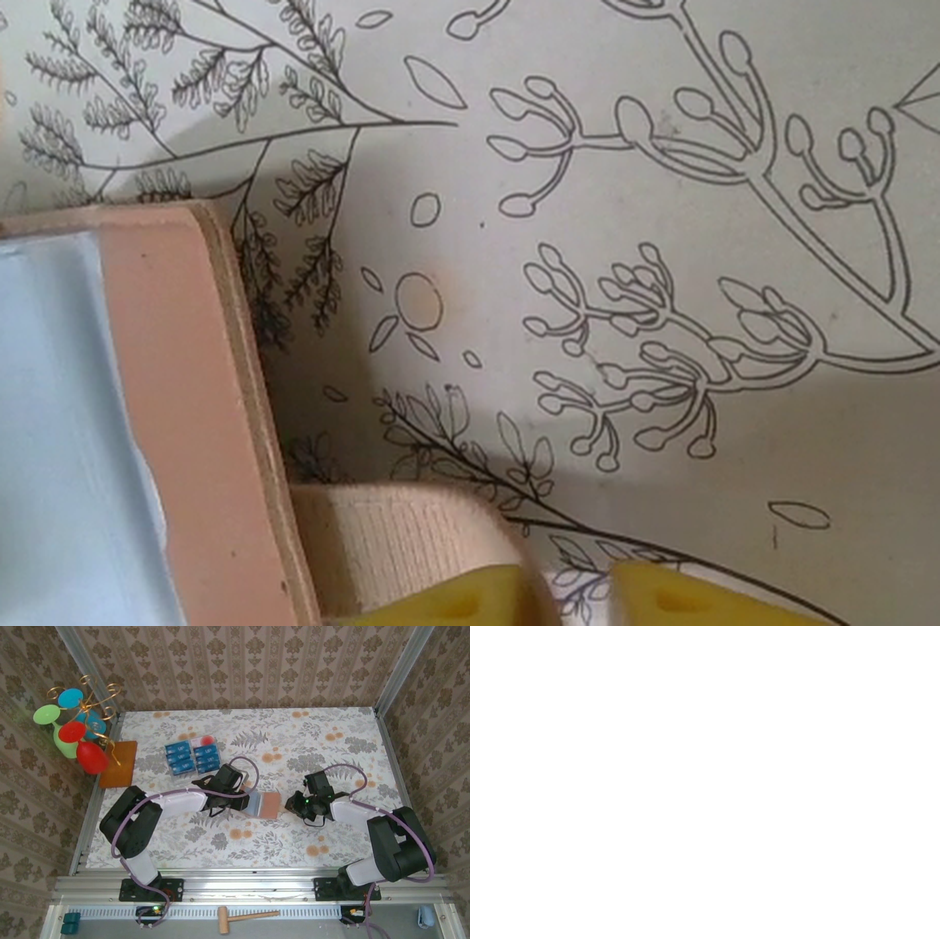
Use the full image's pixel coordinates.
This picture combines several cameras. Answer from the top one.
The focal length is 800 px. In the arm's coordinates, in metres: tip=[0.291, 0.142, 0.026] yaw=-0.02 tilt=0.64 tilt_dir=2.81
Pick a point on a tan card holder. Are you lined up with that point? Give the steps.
Tan card holder: at (204, 422)
Going straight down, the gripper lands at: (631, 545)
Offset right in the image ≈ -0.063 m
Offset up in the image ≈ 0.010 m
Image right, in the arm's axes = (cos(yaw), sin(yaw)) = (cos(-0.02), sin(-0.02)) = (1.000, -0.020)
Image up, in the arm's axes = (-sin(yaw), cos(yaw)) = (0.020, 1.000)
Move = offset right · image right + offset up · image up = -0.063 · (1.000, -0.020) + 0.010 · (0.020, 1.000) = (-0.063, 0.011) m
Target = tip + move = (0.291, 0.142) + (-0.063, 0.011) = (0.228, 0.153) m
Distance to move = √((-0.063)² + 0.011²) = 0.064 m
Lined up (within 0.02 m)? 0.064 ≥ 0.02, so no
